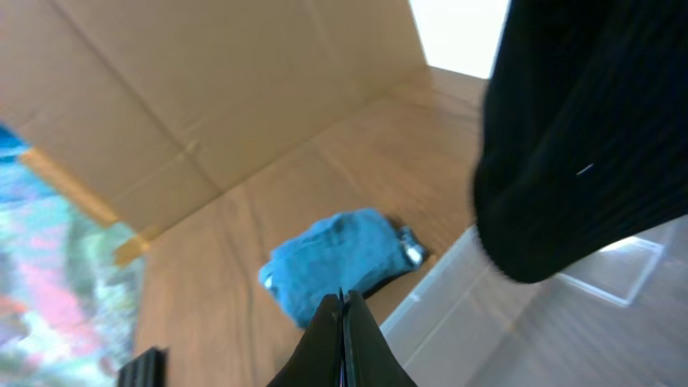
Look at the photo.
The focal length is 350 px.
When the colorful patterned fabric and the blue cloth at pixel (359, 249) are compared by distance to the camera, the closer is the blue cloth.
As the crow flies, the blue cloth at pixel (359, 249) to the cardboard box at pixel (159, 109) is 0.522 m.
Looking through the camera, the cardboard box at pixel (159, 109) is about 0.695 m away.
